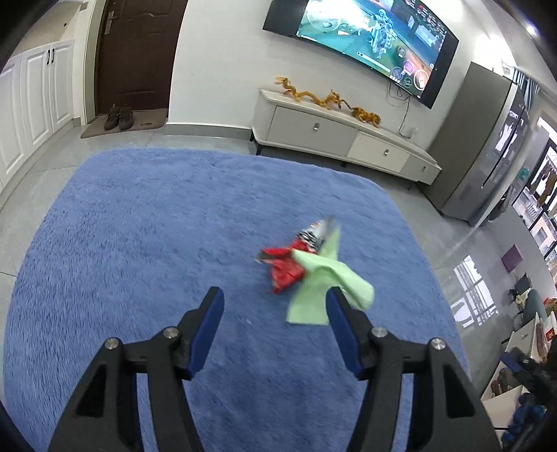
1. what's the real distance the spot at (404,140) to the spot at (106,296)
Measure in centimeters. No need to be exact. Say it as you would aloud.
two hundred eight centimetres
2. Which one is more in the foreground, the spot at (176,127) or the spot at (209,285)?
the spot at (209,285)
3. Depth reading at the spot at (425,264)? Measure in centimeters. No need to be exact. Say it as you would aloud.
twenty-nine centimetres
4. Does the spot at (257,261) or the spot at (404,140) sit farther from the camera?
the spot at (404,140)
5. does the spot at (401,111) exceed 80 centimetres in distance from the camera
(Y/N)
Y
